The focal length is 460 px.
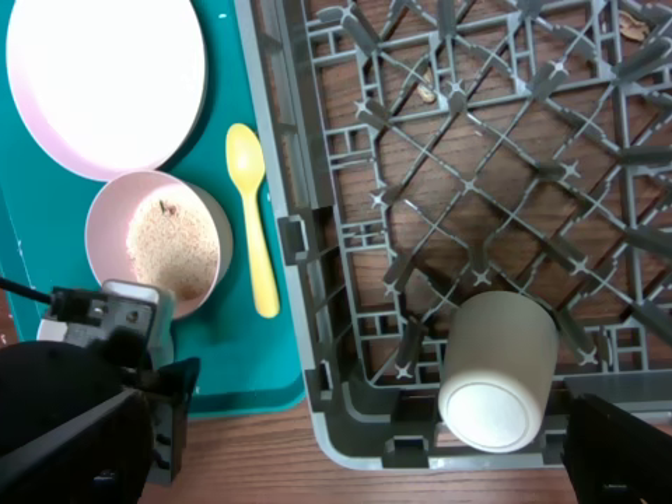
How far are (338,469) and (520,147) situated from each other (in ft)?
1.02

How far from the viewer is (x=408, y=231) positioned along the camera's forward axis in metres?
0.34

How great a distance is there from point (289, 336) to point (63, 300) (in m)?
0.17

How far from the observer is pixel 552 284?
1.056ft

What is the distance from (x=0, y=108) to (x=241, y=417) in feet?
1.19

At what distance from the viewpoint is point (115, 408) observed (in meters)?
0.09

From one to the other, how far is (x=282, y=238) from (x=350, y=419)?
0.450ft

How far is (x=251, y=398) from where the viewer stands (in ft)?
1.35

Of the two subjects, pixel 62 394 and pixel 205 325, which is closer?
pixel 62 394

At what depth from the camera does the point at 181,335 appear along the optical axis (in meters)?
0.42

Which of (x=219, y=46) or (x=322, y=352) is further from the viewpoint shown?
(x=219, y=46)

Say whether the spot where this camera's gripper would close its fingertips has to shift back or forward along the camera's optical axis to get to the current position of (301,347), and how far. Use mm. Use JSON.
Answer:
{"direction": "forward", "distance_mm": 186}

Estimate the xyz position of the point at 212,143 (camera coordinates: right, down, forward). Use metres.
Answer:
(-0.103, -0.090, 0.382)

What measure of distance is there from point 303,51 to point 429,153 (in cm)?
11.4

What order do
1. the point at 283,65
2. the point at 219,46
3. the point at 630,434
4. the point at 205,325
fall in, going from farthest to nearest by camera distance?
the point at 205,325
the point at 219,46
the point at 283,65
the point at 630,434

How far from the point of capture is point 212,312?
1.349 ft

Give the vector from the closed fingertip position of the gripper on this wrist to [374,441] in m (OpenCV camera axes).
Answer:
(0.021, 0.090, 0.203)

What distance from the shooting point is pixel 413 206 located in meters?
0.34

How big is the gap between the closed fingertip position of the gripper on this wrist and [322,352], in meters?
0.20

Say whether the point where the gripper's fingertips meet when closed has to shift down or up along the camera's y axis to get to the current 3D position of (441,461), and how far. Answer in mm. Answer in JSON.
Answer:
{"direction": "down", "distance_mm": 92}

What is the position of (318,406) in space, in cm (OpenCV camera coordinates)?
(-1.1, 9.7, 28.7)

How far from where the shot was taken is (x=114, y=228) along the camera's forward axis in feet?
1.27

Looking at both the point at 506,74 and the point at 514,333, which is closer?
the point at 514,333

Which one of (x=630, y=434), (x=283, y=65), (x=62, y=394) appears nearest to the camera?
(x=630, y=434)

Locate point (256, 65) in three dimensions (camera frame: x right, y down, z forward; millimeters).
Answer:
(-44, -106, 258)

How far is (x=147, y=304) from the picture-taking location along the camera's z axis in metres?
0.29
